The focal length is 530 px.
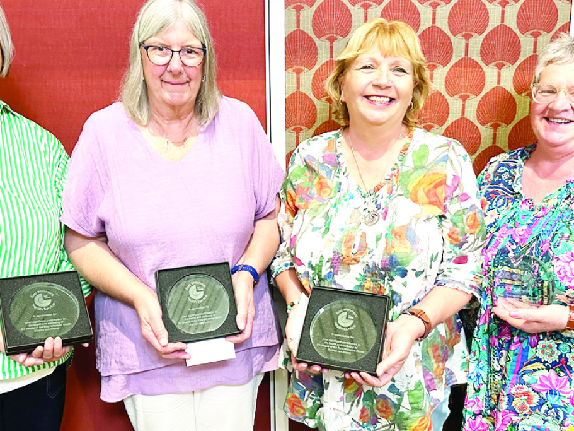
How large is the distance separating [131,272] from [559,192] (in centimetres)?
133

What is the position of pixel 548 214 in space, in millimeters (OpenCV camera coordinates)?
(783, -4, 1621)

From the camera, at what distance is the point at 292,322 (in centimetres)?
161

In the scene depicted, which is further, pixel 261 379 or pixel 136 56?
pixel 261 379

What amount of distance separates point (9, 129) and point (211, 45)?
69 centimetres

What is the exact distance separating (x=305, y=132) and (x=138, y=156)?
737mm

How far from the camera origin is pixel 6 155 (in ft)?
5.17

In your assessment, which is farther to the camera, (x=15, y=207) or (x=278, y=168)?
(x=278, y=168)

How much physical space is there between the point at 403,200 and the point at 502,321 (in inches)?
20.9

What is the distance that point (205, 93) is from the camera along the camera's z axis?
1.67 metres

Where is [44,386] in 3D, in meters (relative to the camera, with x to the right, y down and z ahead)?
(-0.75, 0.53, 1.62)

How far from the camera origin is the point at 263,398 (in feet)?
7.40

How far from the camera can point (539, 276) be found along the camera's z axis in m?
1.60

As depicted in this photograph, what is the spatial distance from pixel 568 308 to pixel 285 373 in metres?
1.09

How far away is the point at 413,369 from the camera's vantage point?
62.1 inches

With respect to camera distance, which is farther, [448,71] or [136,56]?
[448,71]

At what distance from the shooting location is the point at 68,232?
1.67m

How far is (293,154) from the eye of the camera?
5.78 ft

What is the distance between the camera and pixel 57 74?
6.47 feet

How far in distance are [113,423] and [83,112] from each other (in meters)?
1.28

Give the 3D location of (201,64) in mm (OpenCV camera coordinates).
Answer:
(-261, -458, 1594)
